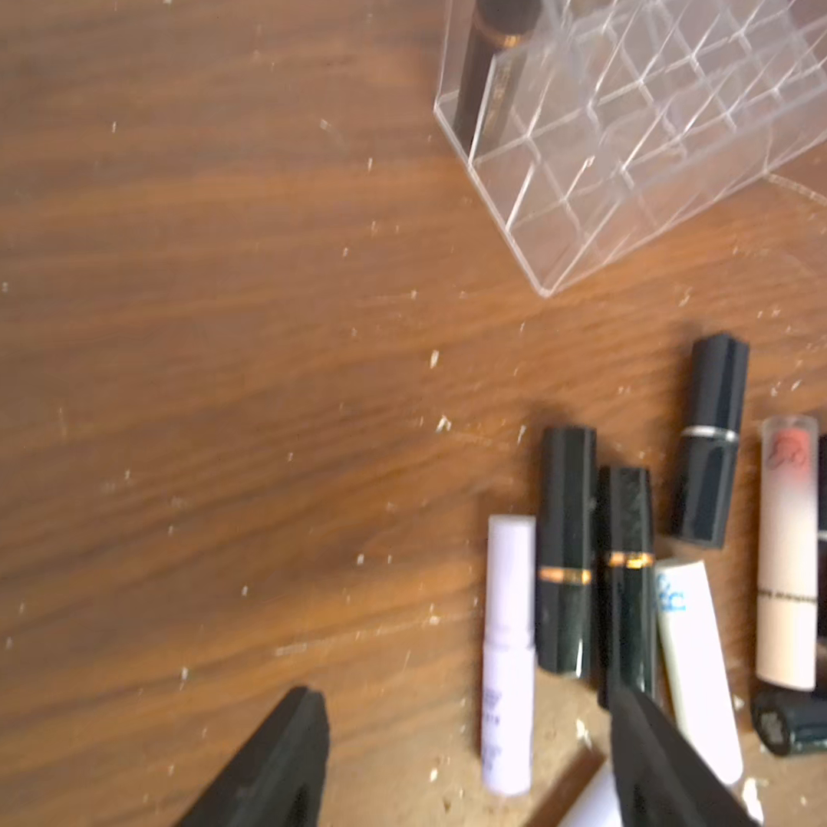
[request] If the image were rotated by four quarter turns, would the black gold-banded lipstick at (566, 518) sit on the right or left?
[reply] Right.
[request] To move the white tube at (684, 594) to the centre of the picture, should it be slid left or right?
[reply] Left.
